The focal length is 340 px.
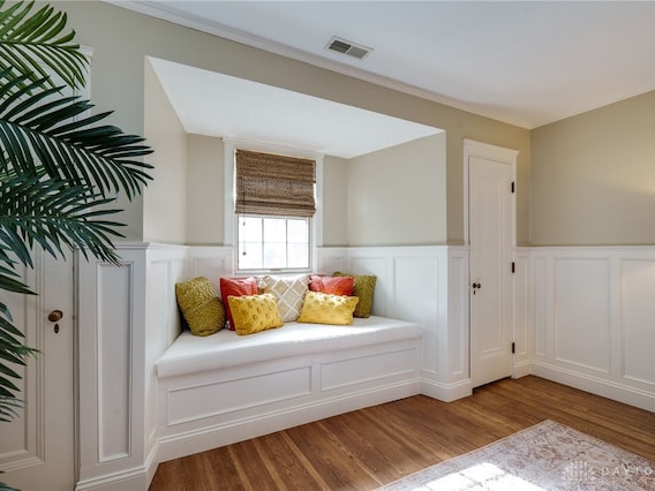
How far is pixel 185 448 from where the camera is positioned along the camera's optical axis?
6.41ft

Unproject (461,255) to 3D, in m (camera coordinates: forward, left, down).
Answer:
(2.82, -1.12, 0.08)

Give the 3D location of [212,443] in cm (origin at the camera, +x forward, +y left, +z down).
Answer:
(204, 70, 121)

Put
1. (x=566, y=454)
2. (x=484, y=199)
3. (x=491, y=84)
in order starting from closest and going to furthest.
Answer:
(x=566, y=454) < (x=491, y=84) < (x=484, y=199)

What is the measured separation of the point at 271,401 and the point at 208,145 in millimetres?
2176

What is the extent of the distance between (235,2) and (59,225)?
1.39m

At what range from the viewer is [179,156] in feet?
8.39

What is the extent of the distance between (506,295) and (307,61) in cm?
269

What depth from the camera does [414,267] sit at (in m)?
2.96

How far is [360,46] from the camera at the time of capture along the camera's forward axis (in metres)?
2.07

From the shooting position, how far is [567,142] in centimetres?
313

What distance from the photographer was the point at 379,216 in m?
3.32

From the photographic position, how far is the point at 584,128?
303 centimetres

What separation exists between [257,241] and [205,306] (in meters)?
0.95

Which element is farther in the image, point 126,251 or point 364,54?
point 364,54

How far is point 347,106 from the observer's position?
236 centimetres

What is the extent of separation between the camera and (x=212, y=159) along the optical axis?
118 inches

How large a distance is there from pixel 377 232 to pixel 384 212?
0.21 metres

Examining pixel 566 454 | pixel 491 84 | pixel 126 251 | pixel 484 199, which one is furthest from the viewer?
pixel 484 199

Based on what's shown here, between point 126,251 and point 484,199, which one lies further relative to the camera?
point 484,199

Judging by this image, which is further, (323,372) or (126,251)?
(323,372)

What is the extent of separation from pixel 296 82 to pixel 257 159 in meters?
1.16

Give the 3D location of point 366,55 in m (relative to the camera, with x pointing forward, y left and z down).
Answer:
(2.16, -0.25, -1.21)
